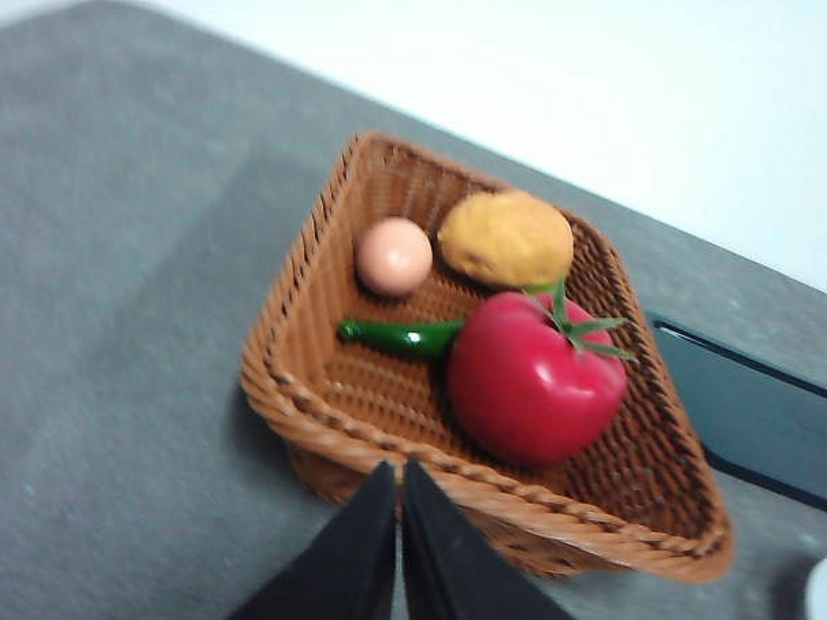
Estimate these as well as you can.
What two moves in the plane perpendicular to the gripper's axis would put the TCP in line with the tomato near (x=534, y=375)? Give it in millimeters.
right: 54 millimeters; down: 35 millimeters
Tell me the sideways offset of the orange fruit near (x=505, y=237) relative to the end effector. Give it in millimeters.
right: 64 millimeters
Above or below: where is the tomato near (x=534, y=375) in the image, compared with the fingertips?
above
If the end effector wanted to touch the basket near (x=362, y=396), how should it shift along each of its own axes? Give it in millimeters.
left: 19 millimeters; down: 62 millimeters; forward: 160 millimeters
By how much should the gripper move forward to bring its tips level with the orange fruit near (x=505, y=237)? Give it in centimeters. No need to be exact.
about 27 centimeters
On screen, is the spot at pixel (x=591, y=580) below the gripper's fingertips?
yes
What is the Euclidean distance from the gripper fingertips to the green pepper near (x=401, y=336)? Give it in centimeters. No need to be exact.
about 19 centimeters
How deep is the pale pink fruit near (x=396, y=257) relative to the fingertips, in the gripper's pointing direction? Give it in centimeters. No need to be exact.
about 23 centimeters
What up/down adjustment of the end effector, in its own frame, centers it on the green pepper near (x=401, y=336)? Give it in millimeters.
down: 43 millimeters
